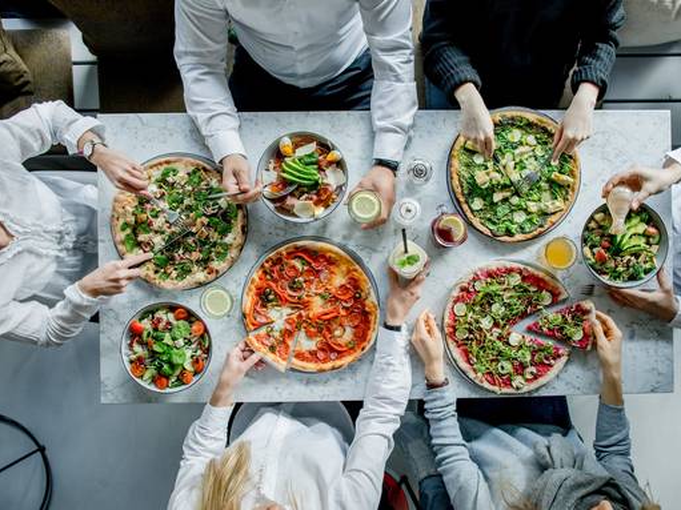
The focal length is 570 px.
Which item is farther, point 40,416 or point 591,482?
point 40,416

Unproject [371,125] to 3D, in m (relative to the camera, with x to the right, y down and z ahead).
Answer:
(0.09, -0.40, 1.74)

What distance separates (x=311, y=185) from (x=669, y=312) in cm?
112

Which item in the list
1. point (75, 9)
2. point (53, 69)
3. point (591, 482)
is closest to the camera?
point (591, 482)

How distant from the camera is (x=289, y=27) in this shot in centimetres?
164

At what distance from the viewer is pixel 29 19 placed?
232 cm

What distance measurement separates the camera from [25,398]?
237cm

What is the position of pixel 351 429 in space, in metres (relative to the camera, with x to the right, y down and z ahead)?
(0.04, 0.58, 1.91)

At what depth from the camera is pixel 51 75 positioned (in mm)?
2157

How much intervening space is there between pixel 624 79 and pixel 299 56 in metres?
1.34

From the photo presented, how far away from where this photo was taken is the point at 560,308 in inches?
66.3

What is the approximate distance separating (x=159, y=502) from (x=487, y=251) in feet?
5.56

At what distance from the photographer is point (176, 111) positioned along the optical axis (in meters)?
2.19

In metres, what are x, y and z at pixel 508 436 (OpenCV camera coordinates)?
(0.53, 0.57, 1.79)

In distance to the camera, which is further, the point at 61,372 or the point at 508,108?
the point at 61,372

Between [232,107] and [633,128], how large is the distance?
121cm

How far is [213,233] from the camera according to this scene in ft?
5.65

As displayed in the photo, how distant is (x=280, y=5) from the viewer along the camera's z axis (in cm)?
156

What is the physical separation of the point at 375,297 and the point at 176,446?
1.23 meters

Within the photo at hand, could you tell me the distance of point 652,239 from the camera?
1.64 m

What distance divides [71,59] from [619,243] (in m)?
2.04

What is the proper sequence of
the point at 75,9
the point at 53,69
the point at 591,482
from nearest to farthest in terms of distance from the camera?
the point at 591,482
the point at 75,9
the point at 53,69
